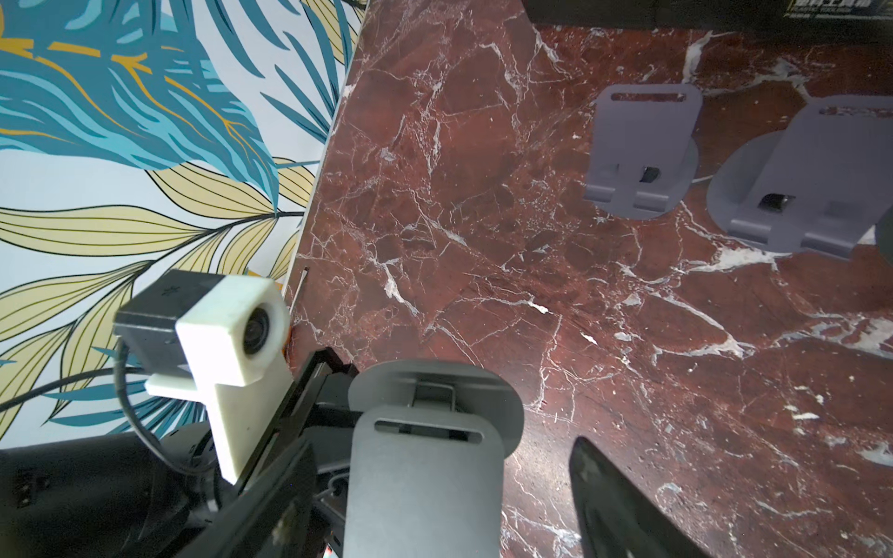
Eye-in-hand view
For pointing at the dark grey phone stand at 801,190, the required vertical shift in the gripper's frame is up.
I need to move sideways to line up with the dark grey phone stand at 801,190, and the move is 22 centimetres right.
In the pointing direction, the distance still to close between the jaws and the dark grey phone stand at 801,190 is 13 centimetres.
